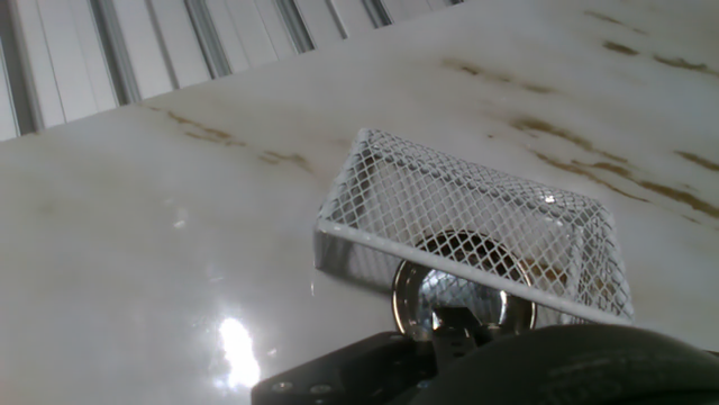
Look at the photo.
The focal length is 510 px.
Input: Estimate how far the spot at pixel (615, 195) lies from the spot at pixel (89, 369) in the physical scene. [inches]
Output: 9.8
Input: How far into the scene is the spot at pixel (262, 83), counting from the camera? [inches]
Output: 10.1
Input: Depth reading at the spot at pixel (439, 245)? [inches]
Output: 8.4
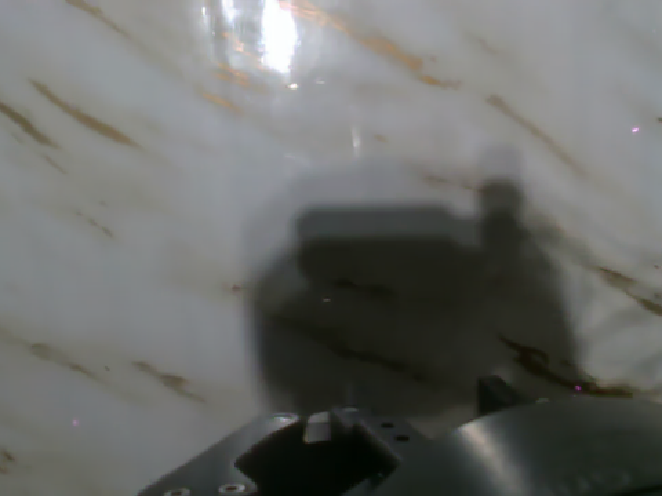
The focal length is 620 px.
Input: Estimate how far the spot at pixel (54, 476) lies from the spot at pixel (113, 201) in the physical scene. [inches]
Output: 8.1
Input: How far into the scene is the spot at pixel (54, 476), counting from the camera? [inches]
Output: 17.5
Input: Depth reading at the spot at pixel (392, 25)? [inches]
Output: 15.5
